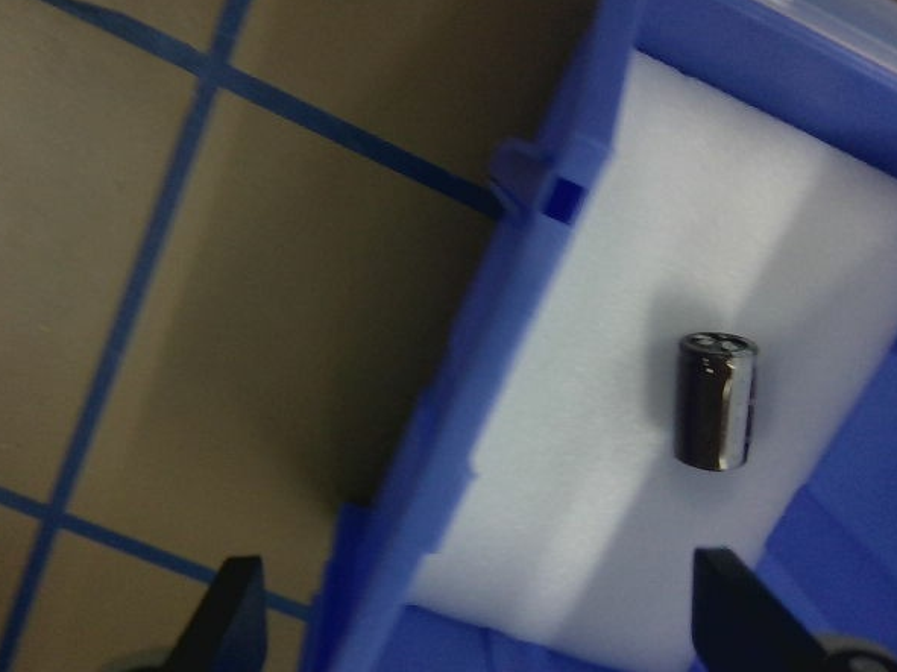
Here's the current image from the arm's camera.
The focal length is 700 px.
I'm aiming for the capacitor: left or right from here?
Answer: right
Guess how far the capacitor is from the lens. Give it in cm.
Answer: 30.7
